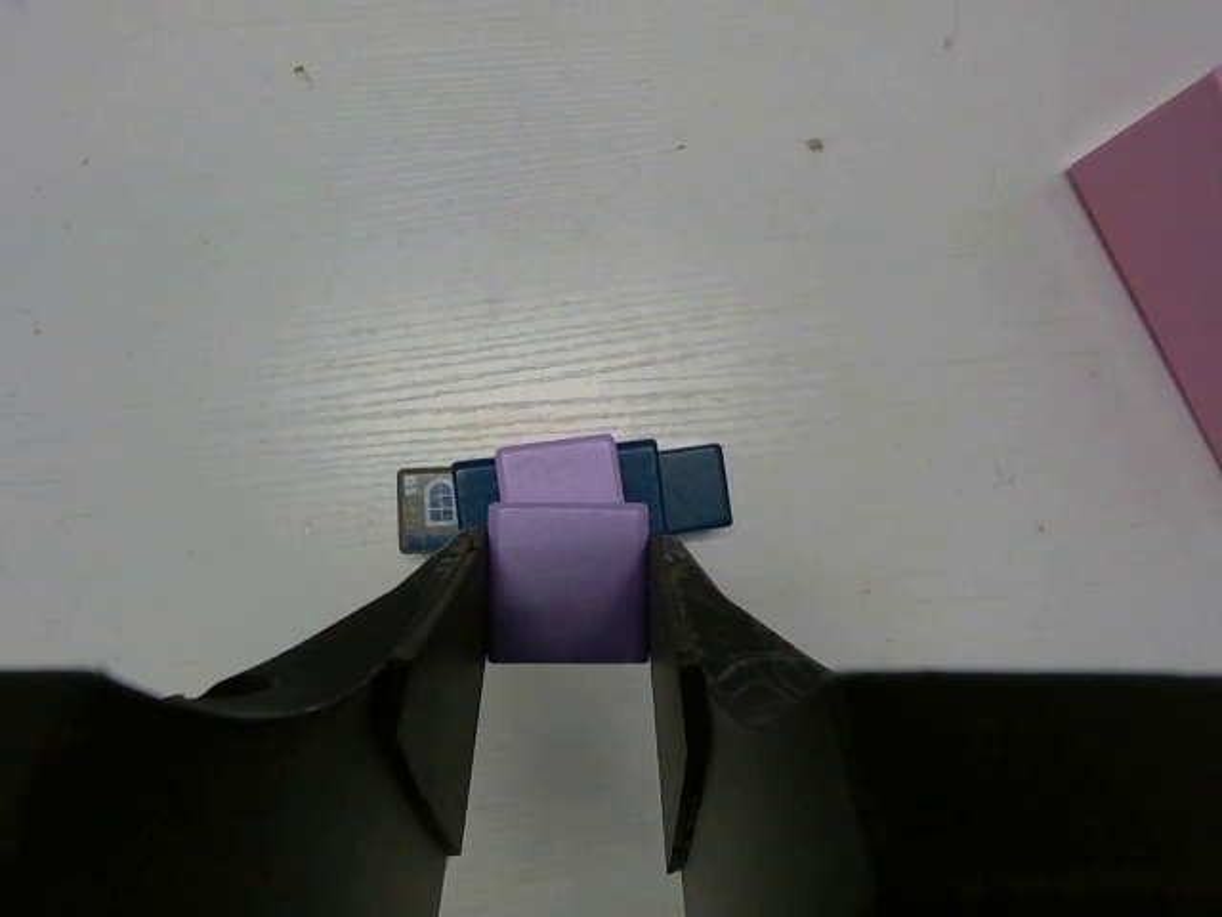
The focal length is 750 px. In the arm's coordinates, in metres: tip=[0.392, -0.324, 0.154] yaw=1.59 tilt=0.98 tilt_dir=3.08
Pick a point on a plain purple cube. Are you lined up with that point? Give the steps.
Plain purple cube: at (566, 562)
Where the gripper would land if lowered straight down: (569, 550)
Gap right in the image ~ -0.002 m
Gap up in the image ~ -0.002 m
Image right, in the arm's axes = (cos(yaw), sin(yaw)) = (cos(1.59), sin(1.59)) = (-0.019, 1.000)
Image up, in the arm's axes = (-sin(yaw), cos(yaw)) = (-1.000, -0.019)
Move = gap right * image right + gap up * image up = -0.002 * (-0.019, 1.000) + (-0.002) * (-1.000, -0.019) = (0.002, -0.002) m
New position = tip + move = (0.392, -0.324) + (0.002, -0.002) = (0.394, -0.326) m
Length of the move = sqrt(0.002**2 + (-0.002)**2) = 0.003 m
Lined up (within 0.02 m)? 0.003 < 0.02, so yes
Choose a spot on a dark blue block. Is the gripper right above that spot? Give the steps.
Dark blue block: at (694, 472)
Where the gripper would land if lowered straight down: (569, 550)
Gap right in the image ~ 0.050 m
Gap up in the image ~ 0.025 m
Image right, in the arm's axes = (cos(yaw), sin(yaw)) = (cos(1.59), sin(1.59)) = (-0.019, 1.000)
Image up, in the arm's axes = (-sin(yaw), cos(yaw)) = (-1.000, -0.019)
Move = gap right * image right + gap up * image up = 0.050 * (-0.019, 1.000) + 0.025 * (-1.000, -0.019) = (-0.026, 0.050) m
New position = tip + move = (0.392, -0.324) + (-0.026, 0.050) = (0.366, -0.274) m
Length of the move = sqrt((-0.026)**2 + 0.050**2) = 0.056 m
Lined up (within 0.02 m)? 0.056 >= 0.02, so no
